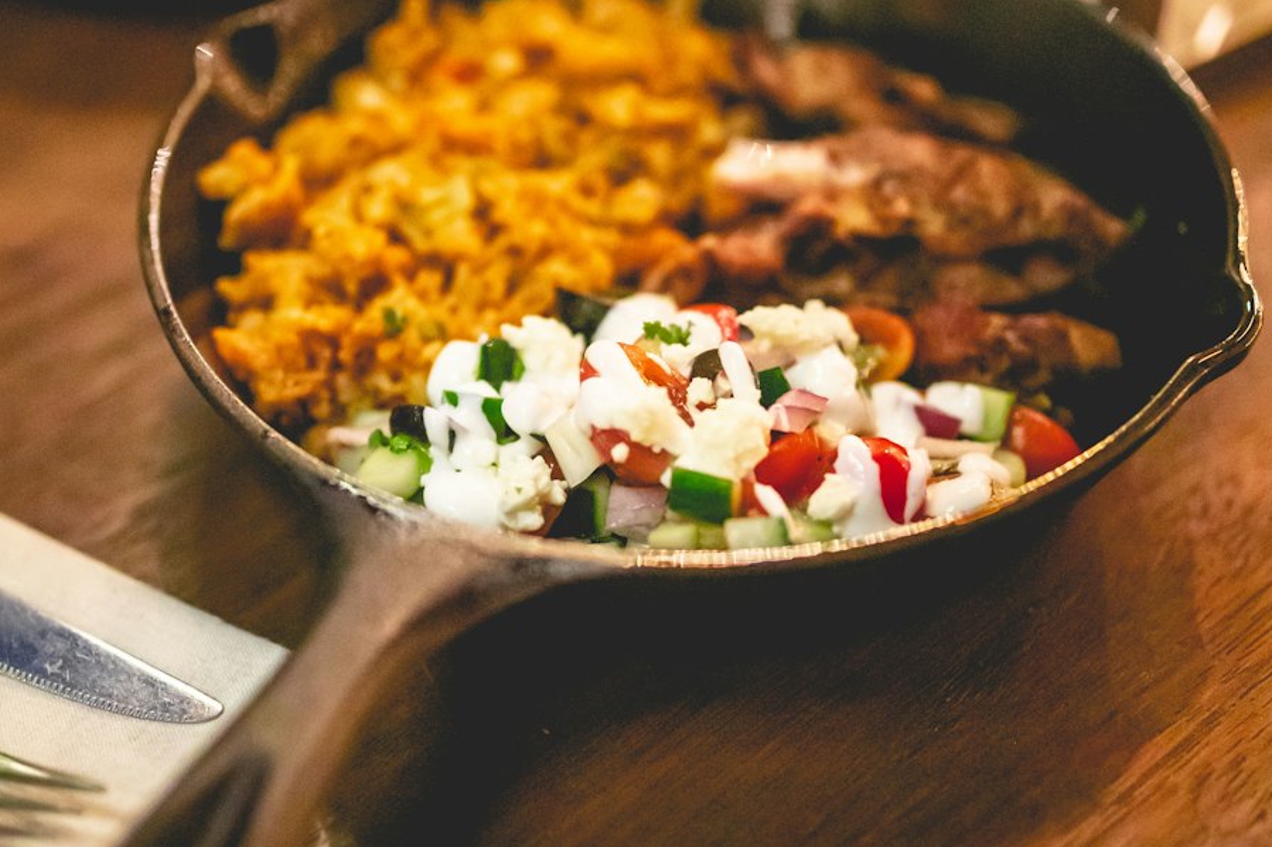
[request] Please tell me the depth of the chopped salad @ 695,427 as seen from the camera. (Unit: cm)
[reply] 40.9 cm
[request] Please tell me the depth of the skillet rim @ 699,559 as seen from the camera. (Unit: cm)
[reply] 36.5 cm
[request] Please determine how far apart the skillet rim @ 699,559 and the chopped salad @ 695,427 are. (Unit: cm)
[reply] 4.9 cm
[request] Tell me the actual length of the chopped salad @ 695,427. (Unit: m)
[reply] 0.130 m
